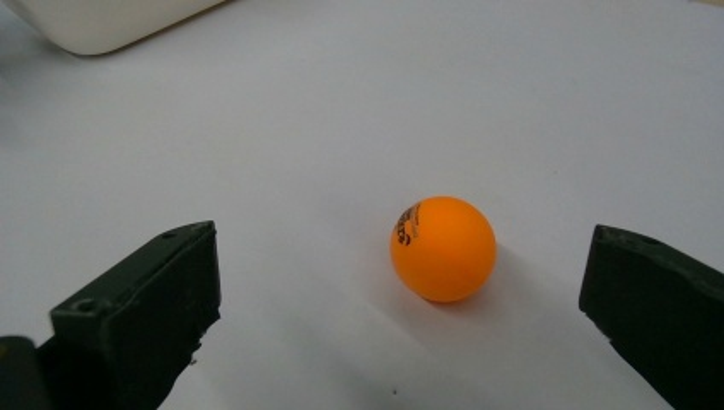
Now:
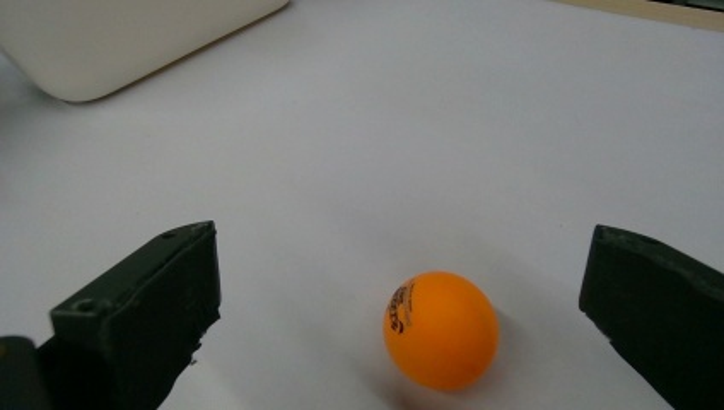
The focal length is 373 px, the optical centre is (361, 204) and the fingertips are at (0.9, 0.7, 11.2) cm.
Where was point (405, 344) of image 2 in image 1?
[411, 254]
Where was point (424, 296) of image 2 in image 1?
[429, 213]
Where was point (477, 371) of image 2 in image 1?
[476, 281]
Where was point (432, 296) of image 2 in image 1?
[438, 213]
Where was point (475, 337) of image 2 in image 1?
[476, 249]
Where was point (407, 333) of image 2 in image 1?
[413, 244]
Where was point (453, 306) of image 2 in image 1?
[457, 221]
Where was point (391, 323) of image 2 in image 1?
[399, 238]
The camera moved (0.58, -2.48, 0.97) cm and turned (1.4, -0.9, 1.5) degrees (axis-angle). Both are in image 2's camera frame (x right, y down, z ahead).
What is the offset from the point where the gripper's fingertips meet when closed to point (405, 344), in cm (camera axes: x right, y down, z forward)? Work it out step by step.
Same point in image 1: (411, 254)
Lens distortion: small
With the camera's turn undone = (411, 254) rotated by (-1.4, 0.9, -1.5) degrees = (419, 262)
Shift in y = 262 - 344 = -82 px
Pixels from centre = 262 - 204 = 58 px
Depth = (focal length * move down - pixels from centre * move ahead) / shift = (373 * (-2.48) - 58 * 0.97) / (-82) = (-925.04 - 56.26) / (-82) = -981.3 / (-82) = 12.0 cm
Right of the camera = (x - centre x) * depth / focal length = (405 - 361) * 12.0 / 373 = 1.4 cm
Down from the camera = (y - centre y) * depth / focal length = (344 - 204) * 12.0 / 373 = 4.5 cm
From the fingertips = (right, down, depth) - fingertips = (1.4, 4.5, 12.0) - (0.9, 0.7, 11.2) = (0.5, 3.8, 0.8) cm
If I closed now, would that point be between the fingertips? no
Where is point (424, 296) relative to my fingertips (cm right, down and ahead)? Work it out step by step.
Same point in image 1: (429, 213)
Lens distortion: small
With the camera's turn undone = (429, 213) rotated by (-1.4, 0.9, -1.5) degrees = (435, 220)
Shift in y = 220 - 296 = -76 px
Pixels from centre = 220 - 204 = 16 px
Depth = (focal length * move down - pixels from centre * move ahead) / shift = (373 * (-2.48) - 16 * 0.97) / (-76) = (-925.04 - 15.52) / (-76) = -940.56 / (-76) = 12.4 cm
Right of the camera = (x - centre x) * depth / focal length = (424 - 361) * 12.4 / 373 = 2.1 cm
Down from the camera = (y - centre y) * depth / focal length = (296 - 204) * 12.4 / 373 = 3.1 cm
From the fingertips = (right, down, depth) - fingertips = (2.1, 3.1, 12.4) - (0.9, 0.7, 11.2) = (1.2, 2.4, 1.2) cm
If I closed now, would that point be between the fingertips? no
